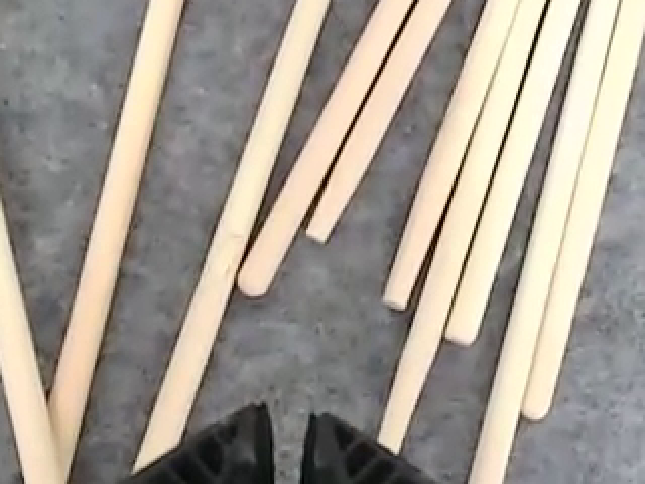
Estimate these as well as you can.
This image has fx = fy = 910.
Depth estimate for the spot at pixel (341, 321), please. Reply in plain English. The z-distance from the camera to the spot at pixel (341, 321) is 16.3 centimeters.
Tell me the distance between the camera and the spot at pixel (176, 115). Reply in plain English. In camera coordinates, the spot at pixel (176, 115) has a depth of 16.5 centimeters.
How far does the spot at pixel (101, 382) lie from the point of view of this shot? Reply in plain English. The camera depth at the spot at pixel (101, 382) is 15.4 centimeters.
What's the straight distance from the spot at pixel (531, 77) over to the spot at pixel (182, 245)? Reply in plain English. The spot at pixel (531, 77) and the spot at pixel (182, 245) sit about 7.3 centimeters from each other.
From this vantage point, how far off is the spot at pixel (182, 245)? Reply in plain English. The camera sees the spot at pixel (182, 245) at a depth of 16.1 centimeters.
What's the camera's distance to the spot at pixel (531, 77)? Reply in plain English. The spot at pixel (531, 77) appears at a camera distance of 17.5 centimeters.
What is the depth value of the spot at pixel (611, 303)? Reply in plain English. The camera depth at the spot at pixel (611, 303) is 17.2 centimeters.
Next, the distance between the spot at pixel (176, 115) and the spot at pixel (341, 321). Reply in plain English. The distance from the spot at pixel (176, 115) to the spot at pixel (341, 321) is 4.7 centimeters.
